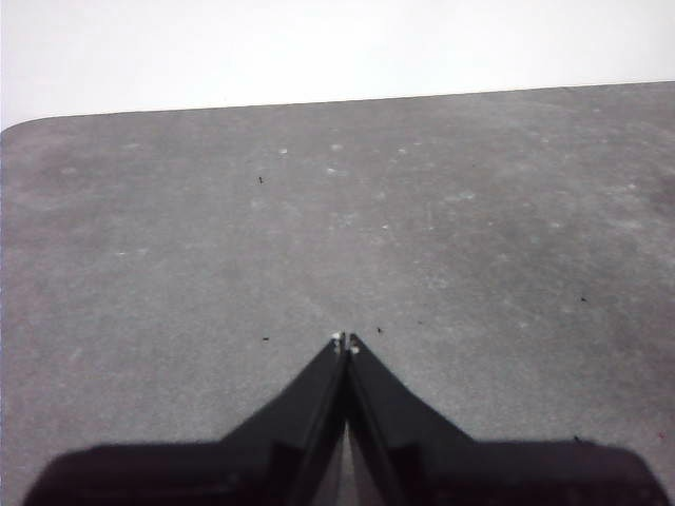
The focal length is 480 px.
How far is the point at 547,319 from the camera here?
31.9cm

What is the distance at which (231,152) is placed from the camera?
0.573m

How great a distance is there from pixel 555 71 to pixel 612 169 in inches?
13.15

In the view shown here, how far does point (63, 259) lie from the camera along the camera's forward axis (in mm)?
382

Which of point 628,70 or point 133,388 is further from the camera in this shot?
point 628,70

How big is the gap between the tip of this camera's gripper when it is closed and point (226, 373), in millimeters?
178

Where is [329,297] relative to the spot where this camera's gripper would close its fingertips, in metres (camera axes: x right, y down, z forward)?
(-0.012, 0.002, 0.216)

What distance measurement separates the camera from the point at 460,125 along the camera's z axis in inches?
25.59

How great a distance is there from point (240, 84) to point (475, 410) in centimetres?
60.5

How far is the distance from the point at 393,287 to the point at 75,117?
0.584m

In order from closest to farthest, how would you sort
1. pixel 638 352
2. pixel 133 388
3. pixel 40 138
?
pixel 133 388 → pixel 638 352 → pixel 40 138

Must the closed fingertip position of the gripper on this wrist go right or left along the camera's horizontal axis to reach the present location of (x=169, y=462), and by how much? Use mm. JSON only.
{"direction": "left", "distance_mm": 21}

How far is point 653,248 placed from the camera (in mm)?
390

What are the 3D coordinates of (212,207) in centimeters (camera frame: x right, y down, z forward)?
(-12.7, -4.5, 45.7)

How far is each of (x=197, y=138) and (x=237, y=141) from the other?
0.054 meters

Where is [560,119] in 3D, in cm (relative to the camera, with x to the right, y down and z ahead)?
(29.6, -18.5, 66.3)

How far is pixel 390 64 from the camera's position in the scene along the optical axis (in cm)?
73.2

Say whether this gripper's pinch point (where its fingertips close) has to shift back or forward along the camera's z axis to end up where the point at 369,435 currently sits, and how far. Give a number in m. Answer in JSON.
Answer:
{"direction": "back", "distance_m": 0.034}

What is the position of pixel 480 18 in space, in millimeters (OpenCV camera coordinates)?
(201, -351, 717)

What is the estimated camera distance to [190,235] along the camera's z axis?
16.20 inches

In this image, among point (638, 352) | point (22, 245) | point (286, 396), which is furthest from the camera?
point (22, 245)

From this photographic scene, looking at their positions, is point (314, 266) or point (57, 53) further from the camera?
point (57, 53)

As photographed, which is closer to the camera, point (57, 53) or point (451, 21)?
point (57, 53)

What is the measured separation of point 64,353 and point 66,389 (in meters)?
0.032

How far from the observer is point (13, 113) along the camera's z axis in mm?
678

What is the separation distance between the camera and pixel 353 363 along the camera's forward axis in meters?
0.111

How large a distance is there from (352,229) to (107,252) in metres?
0.203
